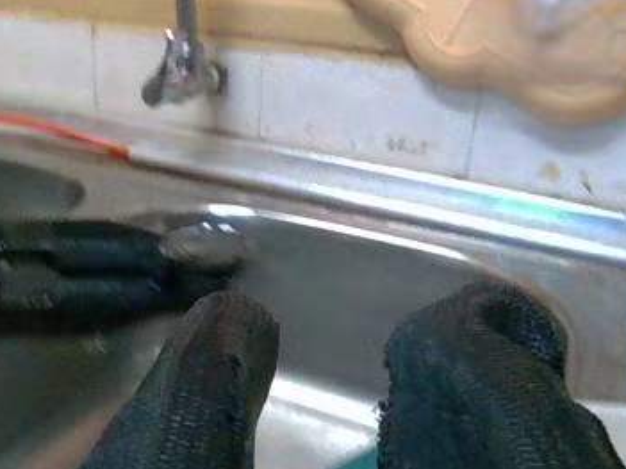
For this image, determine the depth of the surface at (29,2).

Somewhere near 712mm.

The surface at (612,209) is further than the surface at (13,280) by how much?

My estimate is 315mm.

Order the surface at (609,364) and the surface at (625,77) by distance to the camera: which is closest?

The surface at (609,364) is nearer.

